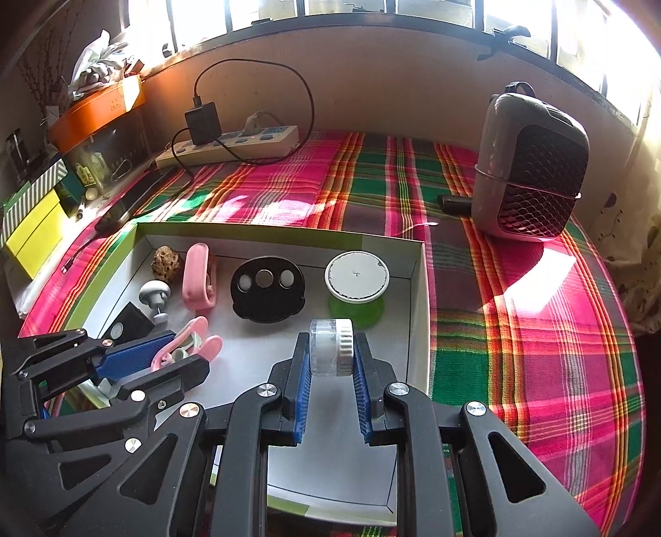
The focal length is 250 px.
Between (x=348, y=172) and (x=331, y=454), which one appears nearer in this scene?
(x=331, y=454)

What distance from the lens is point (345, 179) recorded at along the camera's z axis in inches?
10.61

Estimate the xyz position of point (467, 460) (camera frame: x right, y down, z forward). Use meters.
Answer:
(0.040, 0.053, 0.051)

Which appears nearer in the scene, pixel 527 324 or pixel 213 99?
pixel 527 324

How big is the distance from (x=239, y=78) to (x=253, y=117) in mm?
117

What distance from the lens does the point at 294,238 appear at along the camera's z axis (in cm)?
16.2

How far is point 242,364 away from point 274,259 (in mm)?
66

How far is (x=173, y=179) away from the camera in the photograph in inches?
12.73

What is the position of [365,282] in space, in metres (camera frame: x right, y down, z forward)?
(0.019, 0.003, 0.131)

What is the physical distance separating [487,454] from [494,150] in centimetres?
19.5

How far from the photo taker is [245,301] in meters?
0.15

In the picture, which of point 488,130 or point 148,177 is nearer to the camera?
point 488,130

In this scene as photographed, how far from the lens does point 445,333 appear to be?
144mm

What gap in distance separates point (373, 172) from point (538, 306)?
22.6 centimetres

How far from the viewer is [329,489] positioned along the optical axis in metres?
0.09

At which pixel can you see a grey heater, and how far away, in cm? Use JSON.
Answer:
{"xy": [531, 165], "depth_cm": 13.2}

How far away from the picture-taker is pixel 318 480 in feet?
0.31

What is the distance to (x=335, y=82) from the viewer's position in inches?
12.60

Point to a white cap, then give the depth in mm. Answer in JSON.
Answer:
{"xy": [331, 347], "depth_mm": 103}
